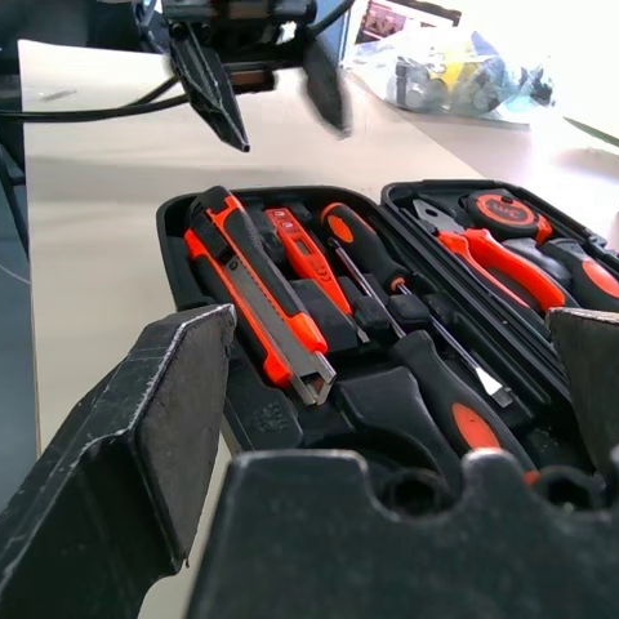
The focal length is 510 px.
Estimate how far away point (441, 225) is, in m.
0.343
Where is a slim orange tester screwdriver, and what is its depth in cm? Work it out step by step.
Pixel: (298, 253)
Edge pixels: (297, 273), (323, 256)
Size in the image = sqrt((323 - 297)**2 + (273 - 256)**2) = 31 px
Physical size ~ 1.7 cm
Distance = focal length * physical size / size in the image = 510 * 1.7 / 31 = 28.0 cm
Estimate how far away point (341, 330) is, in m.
0.233
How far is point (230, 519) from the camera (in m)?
0.047
